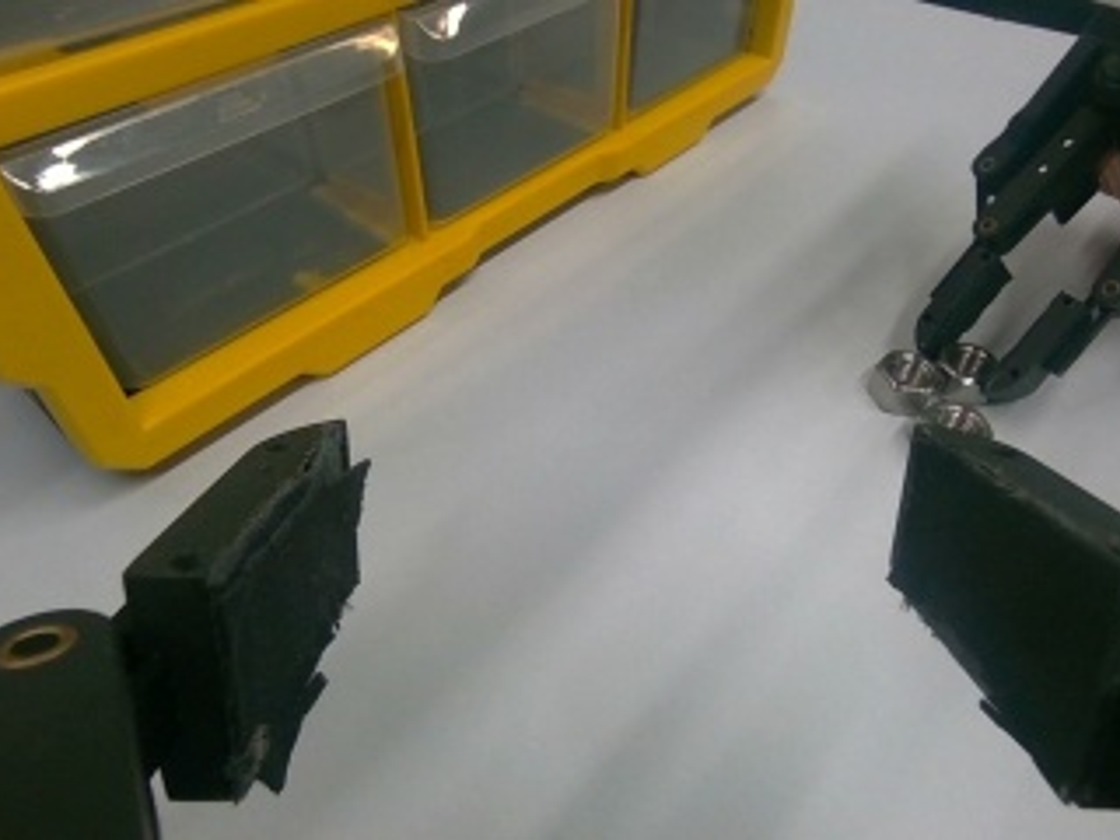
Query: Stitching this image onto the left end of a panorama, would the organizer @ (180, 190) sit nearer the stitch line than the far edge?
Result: No
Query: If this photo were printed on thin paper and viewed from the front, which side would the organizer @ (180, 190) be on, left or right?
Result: Left
